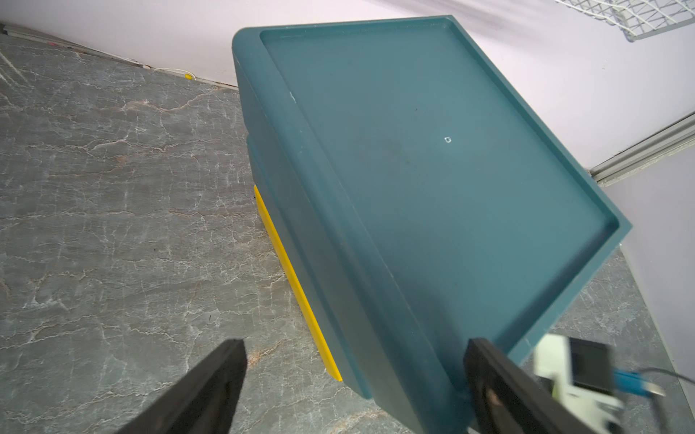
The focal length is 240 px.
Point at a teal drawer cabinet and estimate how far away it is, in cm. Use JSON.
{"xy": [414, 169], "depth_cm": 13.3}
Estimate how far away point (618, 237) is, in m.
0.155
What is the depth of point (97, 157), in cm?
30.5
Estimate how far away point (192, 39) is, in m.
0.354
